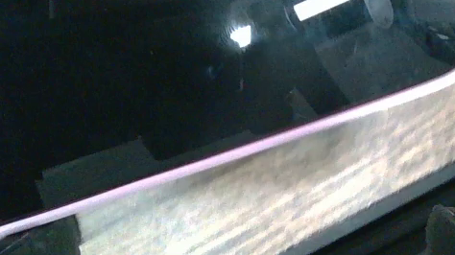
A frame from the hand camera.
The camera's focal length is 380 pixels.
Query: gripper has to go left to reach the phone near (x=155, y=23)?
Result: yes
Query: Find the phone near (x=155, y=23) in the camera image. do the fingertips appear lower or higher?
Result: lower
